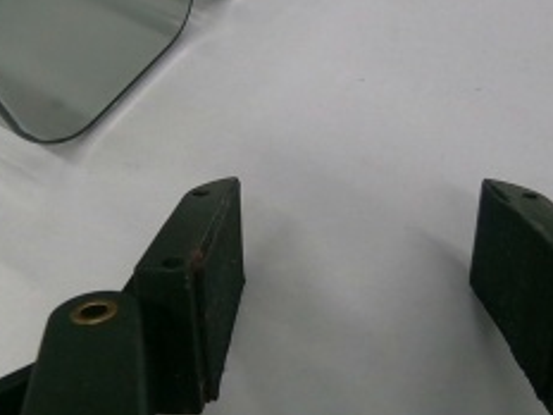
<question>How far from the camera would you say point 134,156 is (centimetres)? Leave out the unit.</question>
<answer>12.6</answer>
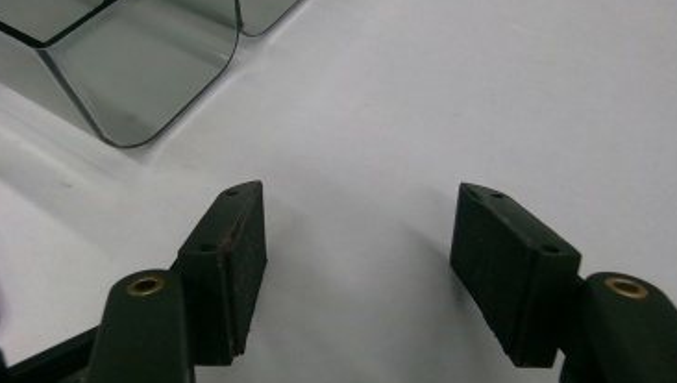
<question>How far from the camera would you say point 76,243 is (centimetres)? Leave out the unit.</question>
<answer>10.6</answer>
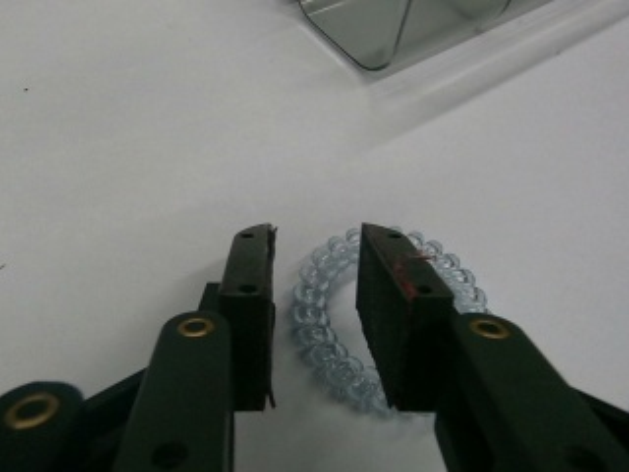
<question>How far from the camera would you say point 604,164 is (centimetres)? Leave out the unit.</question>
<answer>15.6</answer>
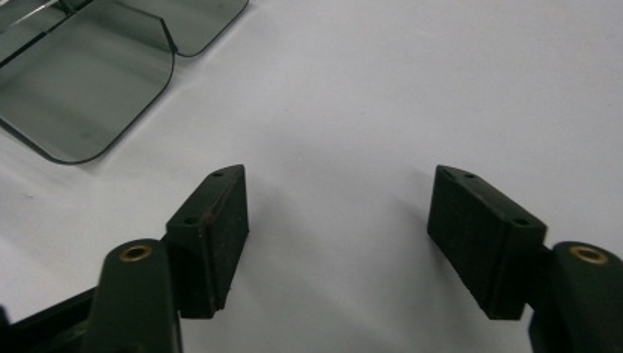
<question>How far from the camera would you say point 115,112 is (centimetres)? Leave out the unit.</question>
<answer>12.9</answer>
